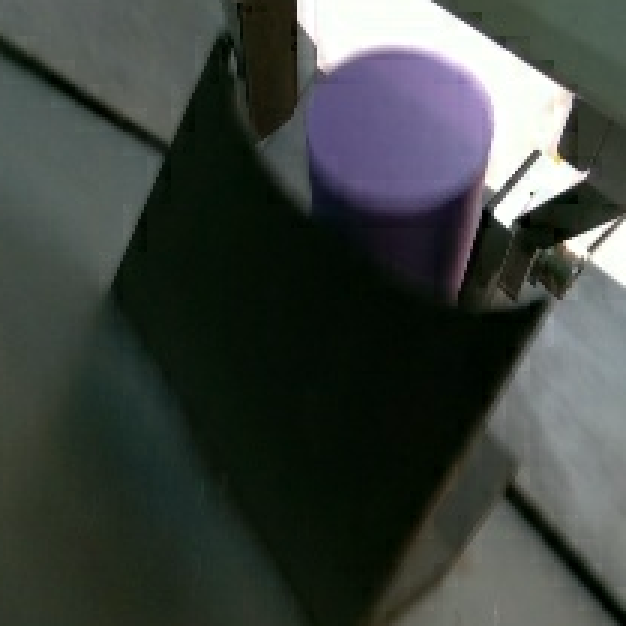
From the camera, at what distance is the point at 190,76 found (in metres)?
0.414

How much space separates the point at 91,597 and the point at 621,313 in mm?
408

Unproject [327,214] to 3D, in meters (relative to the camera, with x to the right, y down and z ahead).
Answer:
(0.004, -0.019, 0.117)

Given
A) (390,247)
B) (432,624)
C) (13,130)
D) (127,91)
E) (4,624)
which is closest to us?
(4,624)

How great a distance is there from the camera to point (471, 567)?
183 millimetres

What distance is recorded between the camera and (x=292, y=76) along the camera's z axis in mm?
156

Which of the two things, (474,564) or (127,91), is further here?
(127,91)

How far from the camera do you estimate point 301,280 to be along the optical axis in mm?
121

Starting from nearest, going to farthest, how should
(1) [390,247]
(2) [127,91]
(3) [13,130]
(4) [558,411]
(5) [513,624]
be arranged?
(1) [390,247] → (5) [513,624] → (3) [13,130] → (4) [558,411] → (2) [127,91]

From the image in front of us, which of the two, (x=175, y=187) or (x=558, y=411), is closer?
(x=175, y=187)

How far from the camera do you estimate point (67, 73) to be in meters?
0.321

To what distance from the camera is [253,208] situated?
5.23 inches

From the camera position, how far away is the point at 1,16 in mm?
289

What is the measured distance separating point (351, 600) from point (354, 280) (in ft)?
0.178

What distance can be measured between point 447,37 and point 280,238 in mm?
544

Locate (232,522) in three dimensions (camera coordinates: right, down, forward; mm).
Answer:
(-20, 38, 115)

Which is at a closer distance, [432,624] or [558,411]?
[432,624]

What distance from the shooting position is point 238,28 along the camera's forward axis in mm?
137

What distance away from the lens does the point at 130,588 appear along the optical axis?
85 millimetres

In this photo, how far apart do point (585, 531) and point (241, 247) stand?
0.845ft

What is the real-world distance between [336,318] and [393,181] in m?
0.028

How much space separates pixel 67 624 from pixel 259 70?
11.9 centimetres

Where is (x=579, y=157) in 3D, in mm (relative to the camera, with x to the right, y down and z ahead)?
(51, -22, 87)
